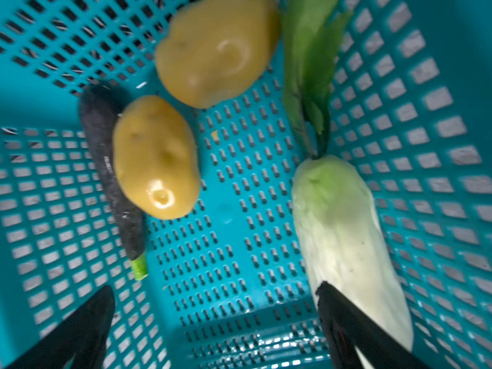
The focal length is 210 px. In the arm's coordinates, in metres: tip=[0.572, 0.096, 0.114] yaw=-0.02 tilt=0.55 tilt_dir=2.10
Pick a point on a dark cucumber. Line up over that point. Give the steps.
Dark cucumber: pixel (99, 109)
Where the gripper would land: (246, 239)
Gap right in the image ≈ -0.114 m
Gap up in the image ≈ 0.103 m
Image right, in the arm's axes = (cos(yaw), sin(yaw)) = (cos(-0.02), sin(-0.02)) = (1.000, -0.020)
Image up, in the arm's axes = (-sin(yaw), cos(yaw)) = (0.020, 1.000)
Move = gap right × image right + gap up × image up = -0.114 × (1.000, -0.020) + 0.103 × (0.020, 1.000) = (-0.112, 0.105) m
Target = tip + move = (0.572, 0.096) + (-0.112, 0.105) = (0.460, 0.201) m
Distance to move = √((-0.112)² + 0.105²) = 0.154 m
Lined up to begin with (within 0.02 m)? 0.154 ≥ 0.02, so no
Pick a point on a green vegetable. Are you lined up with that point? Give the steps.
Green vegetable: pixel (312, 36)
Where the gripper would land: (246, 239)
Gap right in the image ≈ 0.043 m
Gap up in the image ≈ 0.114 m
Image right, in the arm's axes = (cos(yaw), sin(yaw)) = (cos(-0.02), sin(-0.02)) = (1.000, -0.020)
Image up, in the arm's axes = (-sin(yaw), cos(yaw)) = (0.020, 1.000)
Move = gap right × image right + gap up × image up = 0.043 × (1.000, -0.020) + 0.114 × (0.020, 1.000) = (0.045, 0.113) m
Target = tip + move = (0.572, 0.096) + (0.045, 0.113) = (0.617, 0.209) m
Distance to move = √(0.045² + 0.113²) = 0.122 m
Lined up (within 0.02 m)? 0.122 ≥ 0.02, so no
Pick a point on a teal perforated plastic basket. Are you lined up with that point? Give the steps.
Teal perforated plastic basket: pixel (427, 114)
Where the gripper would land: (246, 239)
Gap right in the image ≈ 0.084 m
Gap up in the image ≈ 0.074 m
Image right, in the arm's axes = (cos(yaw), sin(yaw)) = (cos(-0.02), sin(-0.02)) = (1.000, -0.020)
Image up, in the arm's axes = (-sin(yaw), cos(yaw)) = (0.020, 1.000)
Move = gap right × image right + gap up × image up = 0.084 × (1.000, -0.020) + 0.074 × (0.020, 1.000) = (0.085, 0.072) m
Target = tip + move = (0.572, 0.096) + (0.085, 0.072) = (0.657, 0.168) m
Distance to move = √(0.085² + 0.072²) = 0.111 m
Lined up (within 0.02 m)? 0.111 ≥ 0.02, so no
